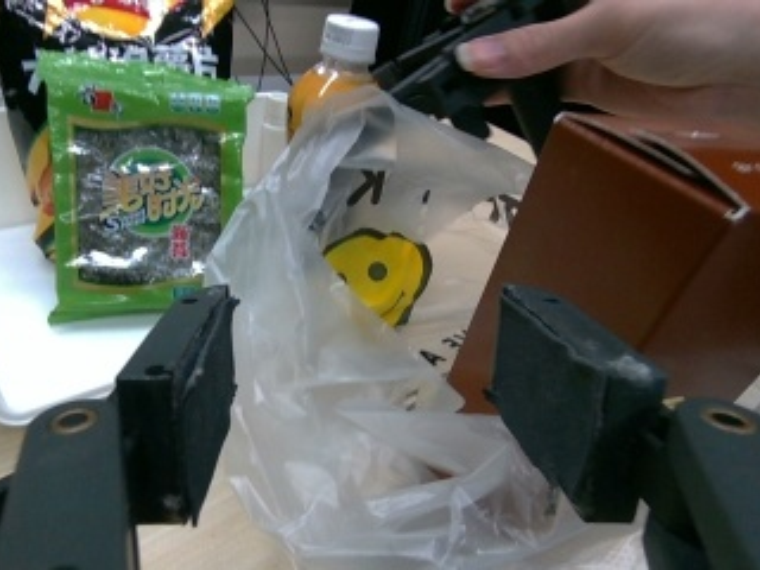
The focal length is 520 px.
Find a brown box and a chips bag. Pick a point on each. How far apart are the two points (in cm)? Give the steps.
Brown box: at (668, 231), depth ≈ 9.9 cm
Chips bag: at (146, 119), depth ≈ 28.4 cm
Offset in the image plane ≈ 18.4 cm
Depth offset = 28.4 − 9.9 = 18.5 cm
Straight-line distance = √(offset in the image plane² + depth offset²) = √(18.4² + 18.5²) = 26.1 cm
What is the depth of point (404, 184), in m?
0.287
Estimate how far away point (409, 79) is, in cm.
24.7
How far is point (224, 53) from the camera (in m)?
0.325
